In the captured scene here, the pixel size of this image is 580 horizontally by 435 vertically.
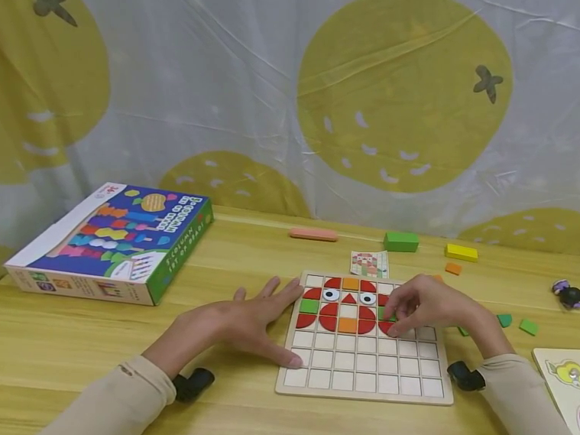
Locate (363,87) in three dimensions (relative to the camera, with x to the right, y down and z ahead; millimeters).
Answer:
(111, -216, 541)

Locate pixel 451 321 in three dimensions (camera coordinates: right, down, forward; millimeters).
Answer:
(198, 143, 412)

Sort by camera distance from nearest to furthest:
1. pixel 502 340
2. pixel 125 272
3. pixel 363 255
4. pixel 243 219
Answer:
pixel 502 340 < pixel 125 272 < pixel 363 255 < pixel 243 219

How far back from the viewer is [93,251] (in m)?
0.564

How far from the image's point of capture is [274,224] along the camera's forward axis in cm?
70.9

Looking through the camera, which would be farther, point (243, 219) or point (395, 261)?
point (243, 219)

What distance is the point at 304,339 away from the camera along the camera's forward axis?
0.496 meters

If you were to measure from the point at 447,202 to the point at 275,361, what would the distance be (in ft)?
1.409

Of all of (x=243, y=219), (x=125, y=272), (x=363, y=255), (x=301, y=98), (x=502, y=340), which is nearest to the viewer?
(x=502, y=340)

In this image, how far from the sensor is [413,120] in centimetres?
55.1

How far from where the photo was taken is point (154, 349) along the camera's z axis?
1.299 feet

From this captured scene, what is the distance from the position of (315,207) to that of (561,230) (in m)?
0.494

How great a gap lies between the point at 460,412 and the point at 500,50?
0.543 metres

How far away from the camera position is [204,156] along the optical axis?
69.4cm

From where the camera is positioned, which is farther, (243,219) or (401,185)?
(243,219)

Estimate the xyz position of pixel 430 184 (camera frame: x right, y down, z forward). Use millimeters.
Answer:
(253, -67, 623)

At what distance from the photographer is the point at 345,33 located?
19.88 inches

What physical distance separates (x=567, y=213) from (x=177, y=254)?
0.690 m

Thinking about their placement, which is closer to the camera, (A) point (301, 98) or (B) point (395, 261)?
(A) point (301, 98)

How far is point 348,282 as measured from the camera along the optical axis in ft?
1.902

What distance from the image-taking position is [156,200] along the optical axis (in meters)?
0.668

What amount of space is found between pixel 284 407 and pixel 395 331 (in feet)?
0.597

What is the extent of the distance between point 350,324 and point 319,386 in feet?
0.353
